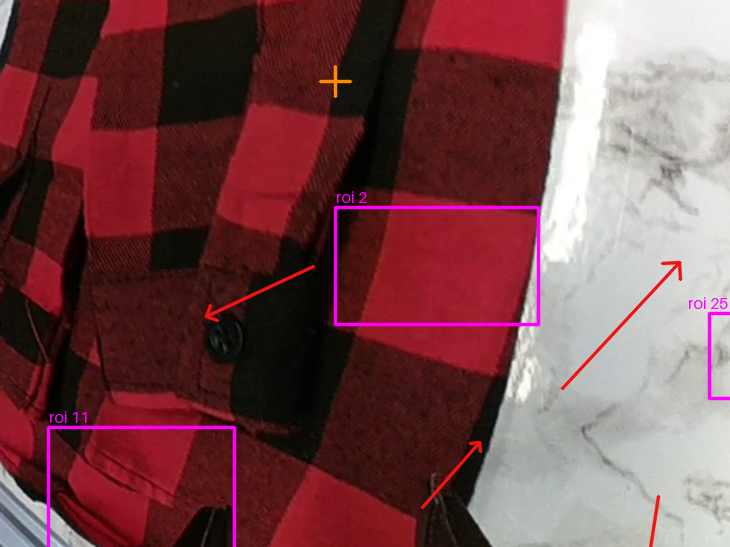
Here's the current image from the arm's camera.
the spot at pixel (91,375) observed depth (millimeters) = 172
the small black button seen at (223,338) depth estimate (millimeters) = 137
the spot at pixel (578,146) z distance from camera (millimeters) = 127
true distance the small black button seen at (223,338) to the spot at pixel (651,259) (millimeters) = 111
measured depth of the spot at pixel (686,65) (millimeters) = 116
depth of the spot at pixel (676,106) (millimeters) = 118
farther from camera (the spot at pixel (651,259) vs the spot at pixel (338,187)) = spot at pixel (338,187)
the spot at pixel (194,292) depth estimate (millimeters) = 147
